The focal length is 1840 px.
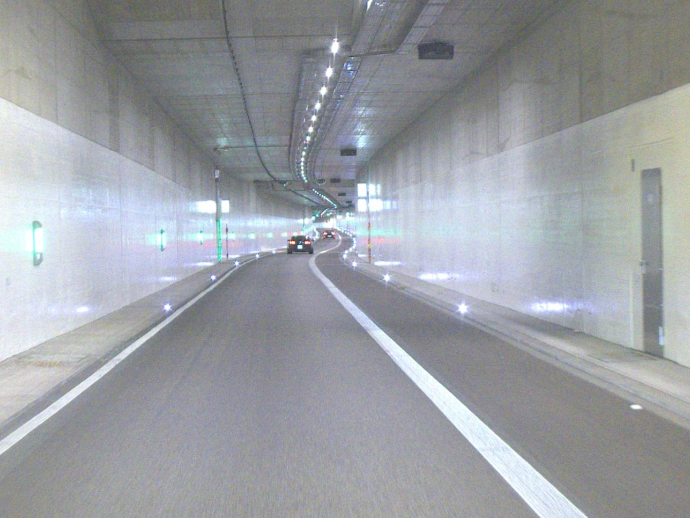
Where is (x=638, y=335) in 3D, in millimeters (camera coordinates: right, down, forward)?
(3723, 957, 23351)

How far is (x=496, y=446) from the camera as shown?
13.3 m

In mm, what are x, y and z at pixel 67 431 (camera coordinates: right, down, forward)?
(-2182, 1346, 14396)

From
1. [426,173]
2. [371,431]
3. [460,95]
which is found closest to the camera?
[371,431]

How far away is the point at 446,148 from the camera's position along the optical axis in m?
52.3

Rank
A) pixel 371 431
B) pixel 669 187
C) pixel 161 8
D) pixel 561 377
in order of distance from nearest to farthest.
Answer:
pixel 371 431 → pixel 561 377 → pixel 669 187 → pixel 161 8

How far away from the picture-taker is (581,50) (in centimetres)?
2782

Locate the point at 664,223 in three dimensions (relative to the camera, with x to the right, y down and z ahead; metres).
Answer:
(3.73, -0.41, 21.55)

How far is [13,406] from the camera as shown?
16.1m

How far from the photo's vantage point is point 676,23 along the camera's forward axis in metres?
20.8

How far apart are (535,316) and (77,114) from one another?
370 inches

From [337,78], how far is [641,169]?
19.2 metres

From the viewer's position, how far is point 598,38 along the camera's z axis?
26372mm

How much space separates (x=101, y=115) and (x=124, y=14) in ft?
7.42

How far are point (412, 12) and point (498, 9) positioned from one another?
1381 mm

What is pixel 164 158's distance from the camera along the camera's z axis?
44559mm

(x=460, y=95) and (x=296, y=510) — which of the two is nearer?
(x=296, y=510)

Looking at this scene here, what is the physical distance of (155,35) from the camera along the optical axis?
32488mm

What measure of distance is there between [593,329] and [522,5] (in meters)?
5.23

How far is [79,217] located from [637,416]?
12948 mm

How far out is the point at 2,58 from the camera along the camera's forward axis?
20.0 metres

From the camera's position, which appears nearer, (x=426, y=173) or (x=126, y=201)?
(x=126, y=201)

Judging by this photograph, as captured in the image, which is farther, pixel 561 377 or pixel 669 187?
pixel 669 187
